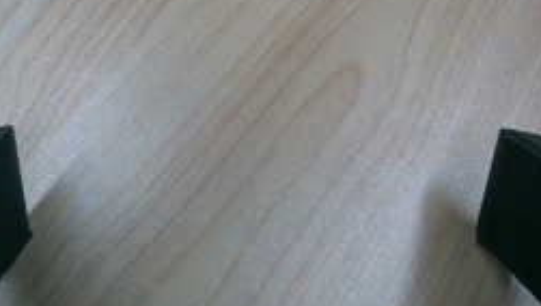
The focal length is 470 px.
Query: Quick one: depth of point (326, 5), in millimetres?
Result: The camera is 122 millimetres from point (326, 5).
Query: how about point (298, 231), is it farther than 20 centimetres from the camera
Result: no
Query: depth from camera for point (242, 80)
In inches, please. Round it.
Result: Close to 4 inches.
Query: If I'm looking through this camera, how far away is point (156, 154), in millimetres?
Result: Point (156, 154) sits about 101 millimetres away.
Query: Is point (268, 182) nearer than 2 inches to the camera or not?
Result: no
